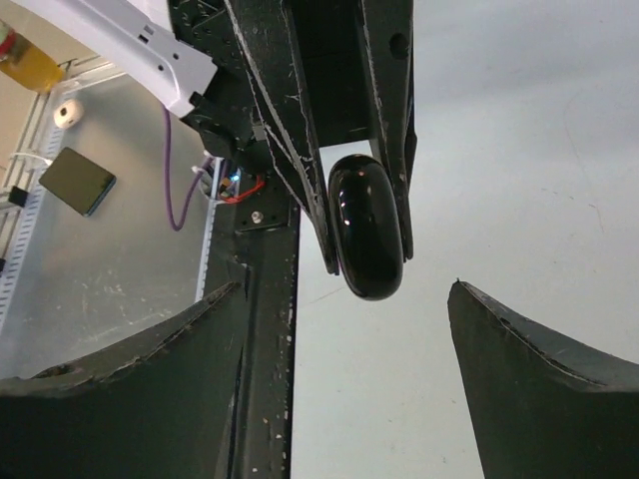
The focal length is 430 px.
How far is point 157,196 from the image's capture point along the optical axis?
62.5cm

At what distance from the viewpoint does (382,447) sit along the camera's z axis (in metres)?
0.382

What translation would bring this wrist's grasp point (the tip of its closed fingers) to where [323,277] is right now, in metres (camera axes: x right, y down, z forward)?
(-0.004, 0.024, 0.323)

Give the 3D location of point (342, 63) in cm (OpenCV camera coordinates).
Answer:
(1.1, -7.8, 18.9)

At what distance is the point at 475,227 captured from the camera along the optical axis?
1.398 feet

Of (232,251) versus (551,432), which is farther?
(232,251)

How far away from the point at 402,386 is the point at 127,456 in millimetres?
357

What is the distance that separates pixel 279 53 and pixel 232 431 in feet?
1.294

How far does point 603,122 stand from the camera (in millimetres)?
415

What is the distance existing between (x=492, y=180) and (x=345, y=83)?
296 mm

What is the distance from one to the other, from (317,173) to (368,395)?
30.0 centimetres

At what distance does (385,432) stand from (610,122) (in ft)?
1.236

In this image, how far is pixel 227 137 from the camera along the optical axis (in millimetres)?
448

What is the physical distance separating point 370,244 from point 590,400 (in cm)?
9.3

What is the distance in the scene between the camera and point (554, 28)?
479 mm

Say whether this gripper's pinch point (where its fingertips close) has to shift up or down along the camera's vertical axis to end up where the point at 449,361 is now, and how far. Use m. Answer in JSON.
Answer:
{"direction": "down", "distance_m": 0.095}

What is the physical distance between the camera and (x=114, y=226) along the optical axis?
63.6cm

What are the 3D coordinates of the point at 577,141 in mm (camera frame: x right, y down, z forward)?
(263, -100, 418)

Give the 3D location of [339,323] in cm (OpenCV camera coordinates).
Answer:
(2.2, 8.7, 44.4)

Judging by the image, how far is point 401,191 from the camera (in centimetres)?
16.4

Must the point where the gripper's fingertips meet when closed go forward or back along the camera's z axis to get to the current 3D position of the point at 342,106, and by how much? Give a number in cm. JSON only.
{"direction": "forward", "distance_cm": 5.5}

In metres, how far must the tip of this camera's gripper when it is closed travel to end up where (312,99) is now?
0.099

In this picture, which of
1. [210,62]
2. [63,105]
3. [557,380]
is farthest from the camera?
[63,105]

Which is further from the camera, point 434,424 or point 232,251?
point 232,251

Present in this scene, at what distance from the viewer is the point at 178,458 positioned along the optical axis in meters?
0.090

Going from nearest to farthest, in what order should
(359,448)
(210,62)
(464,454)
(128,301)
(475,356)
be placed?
(475,356)
(464,454)
(359,448)
(210,62)
(128,301)
